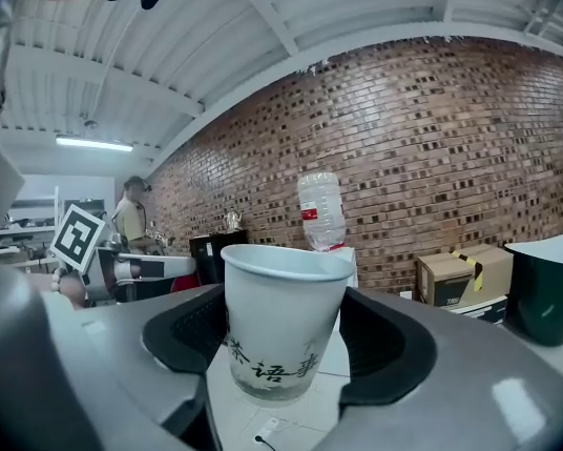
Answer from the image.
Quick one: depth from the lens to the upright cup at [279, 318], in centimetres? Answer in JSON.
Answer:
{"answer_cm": 6.0}
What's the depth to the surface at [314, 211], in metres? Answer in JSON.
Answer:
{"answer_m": 0.811}
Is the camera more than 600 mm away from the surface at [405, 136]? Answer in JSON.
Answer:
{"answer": true}
